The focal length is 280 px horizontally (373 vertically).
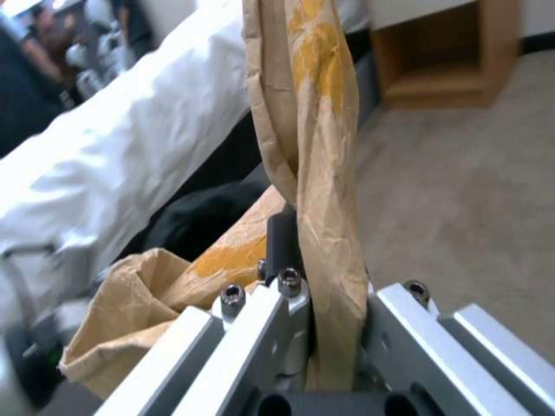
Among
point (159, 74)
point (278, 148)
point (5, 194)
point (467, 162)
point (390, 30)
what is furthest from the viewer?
point (390, 30)

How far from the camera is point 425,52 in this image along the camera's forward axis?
129.1 centimetres

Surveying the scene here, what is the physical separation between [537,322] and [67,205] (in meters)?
0.944

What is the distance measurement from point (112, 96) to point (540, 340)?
0.916m

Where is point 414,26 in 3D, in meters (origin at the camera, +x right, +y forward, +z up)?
(0.600, 1.231, 0.606)

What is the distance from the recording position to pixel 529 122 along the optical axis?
0.827 m

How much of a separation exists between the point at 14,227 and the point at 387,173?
994mm

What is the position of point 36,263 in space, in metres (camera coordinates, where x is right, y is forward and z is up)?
(-0.517, 0.600, -0.087)

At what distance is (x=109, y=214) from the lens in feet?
2.159

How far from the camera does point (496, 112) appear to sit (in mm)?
918

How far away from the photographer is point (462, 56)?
1.111 meters

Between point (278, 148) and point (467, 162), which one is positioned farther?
point (467, 162)

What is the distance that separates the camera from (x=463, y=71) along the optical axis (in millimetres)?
1037

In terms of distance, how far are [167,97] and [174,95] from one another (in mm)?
18

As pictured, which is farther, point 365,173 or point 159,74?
point 365,173

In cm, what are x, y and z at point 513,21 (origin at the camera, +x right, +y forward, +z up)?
(76.5, 90.9, 45.8)

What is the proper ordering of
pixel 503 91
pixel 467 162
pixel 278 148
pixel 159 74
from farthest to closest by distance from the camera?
pixel 503 91 → pixel 467 162 → pixel 159 74 → pixel 278 148

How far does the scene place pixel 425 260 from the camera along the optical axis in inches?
26.78

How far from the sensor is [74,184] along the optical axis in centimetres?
61.0

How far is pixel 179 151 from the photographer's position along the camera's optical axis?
729 mm

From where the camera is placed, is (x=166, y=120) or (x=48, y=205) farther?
(x=166, y=120)

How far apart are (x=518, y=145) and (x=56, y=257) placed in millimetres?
1199

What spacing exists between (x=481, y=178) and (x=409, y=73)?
59.9cm
